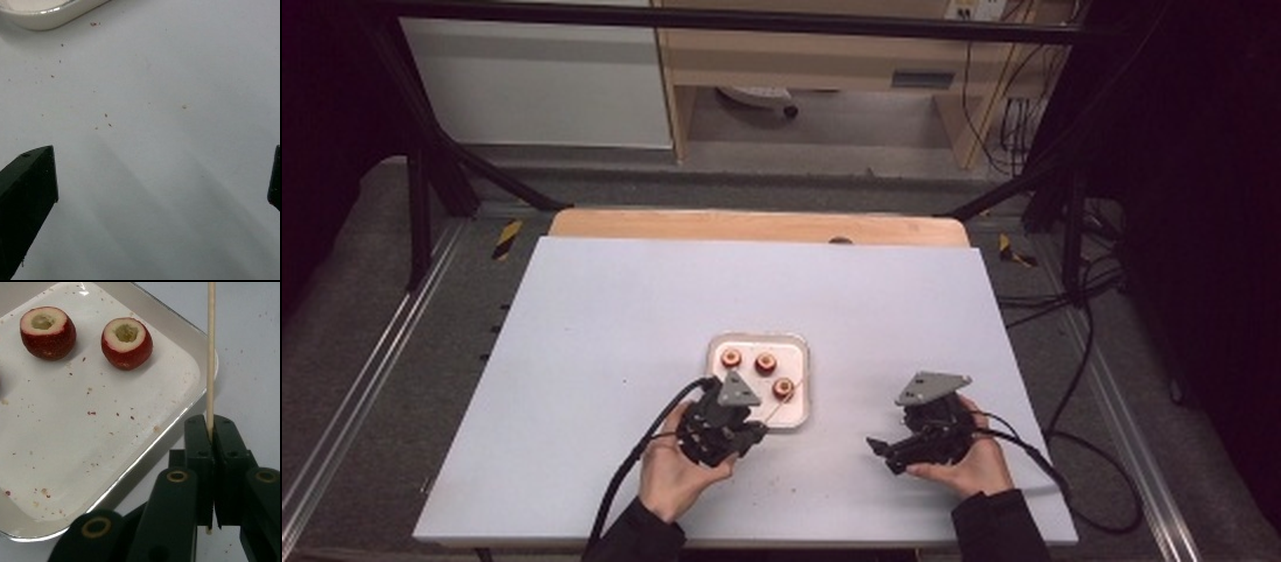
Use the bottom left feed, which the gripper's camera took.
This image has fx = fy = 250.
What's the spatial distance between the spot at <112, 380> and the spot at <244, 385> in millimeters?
87 mm
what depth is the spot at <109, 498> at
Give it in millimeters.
141 mm
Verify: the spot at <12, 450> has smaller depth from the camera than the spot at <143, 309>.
yes
